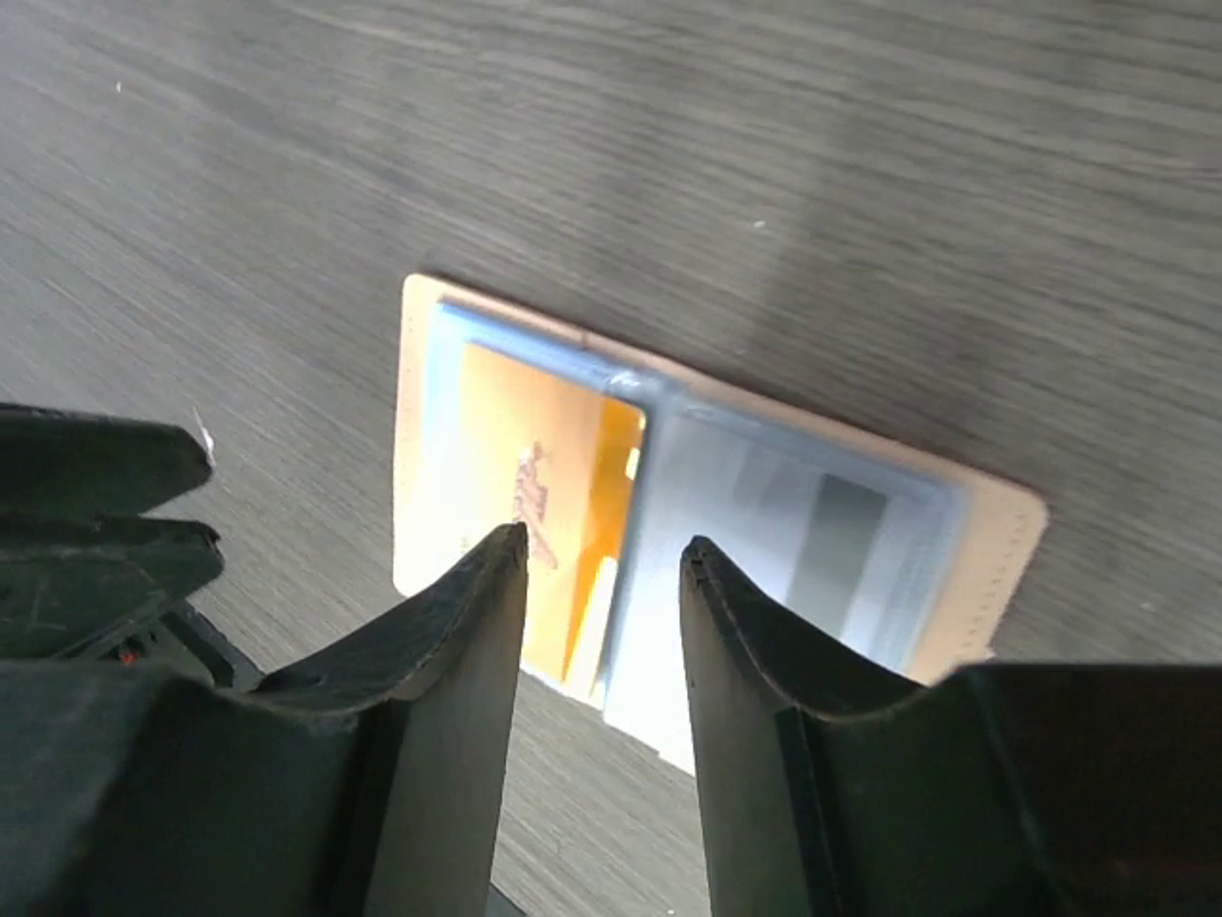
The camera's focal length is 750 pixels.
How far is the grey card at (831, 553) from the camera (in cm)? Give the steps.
True size ≈ 1.3 cm
Endpoints: (804, 544), (864, 564)
Apparent size = √((864 - 804)² + (564 - 544)²) = 63 px
Depth = focal length × true size / apparent size = 750 × 1.3 / 63 = 15.5 cm
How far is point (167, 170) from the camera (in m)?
0.252
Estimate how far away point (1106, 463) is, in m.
0.125
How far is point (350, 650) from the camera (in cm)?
8.6
